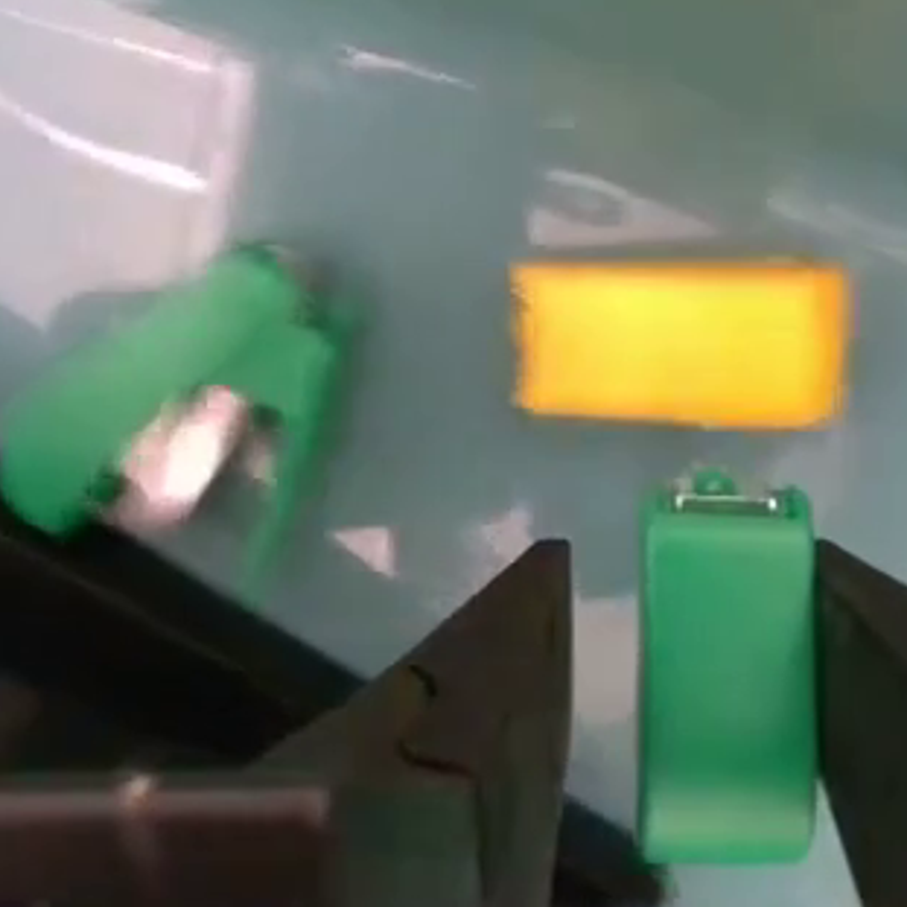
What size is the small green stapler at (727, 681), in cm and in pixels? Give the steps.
Physical span ≈ 3.9 cm
Endpoints: (727, 473), (727, 864)
Span in the image = 864 - 473 = 391 px
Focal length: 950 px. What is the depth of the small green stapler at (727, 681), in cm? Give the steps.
Distance from the camera = focal length · physical span / span in the image = 950 · 3.9 / 391 = 9.5 cm
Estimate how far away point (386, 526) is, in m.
0.127
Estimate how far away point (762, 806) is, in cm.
9.0
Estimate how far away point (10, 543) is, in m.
0.106
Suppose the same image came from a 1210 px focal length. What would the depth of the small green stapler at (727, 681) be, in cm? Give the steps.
Distance from the camera = focal length · physical span / span in the image = 1210 · 3.9 / 391 = 12.1 cm
